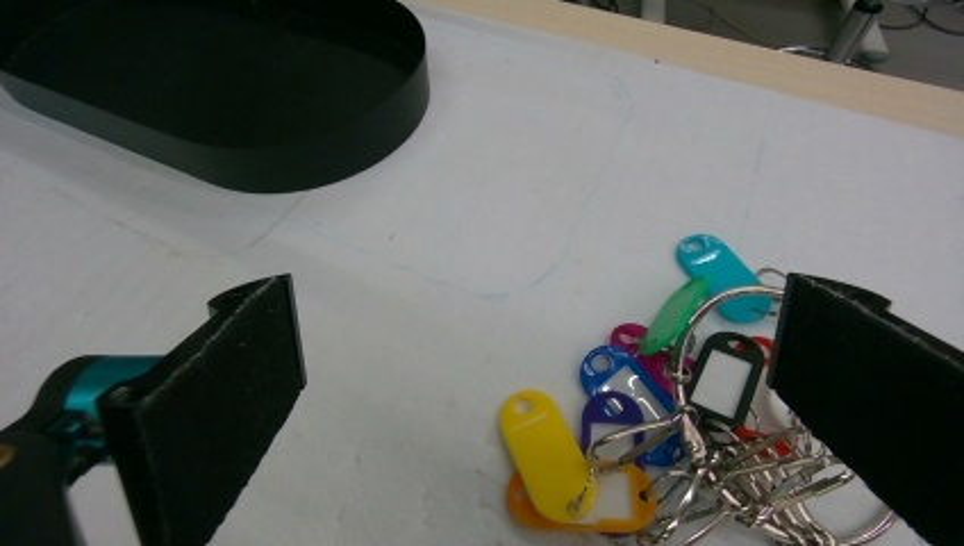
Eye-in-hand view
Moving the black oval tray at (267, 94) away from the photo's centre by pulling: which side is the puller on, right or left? left
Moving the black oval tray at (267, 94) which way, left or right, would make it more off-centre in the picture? left
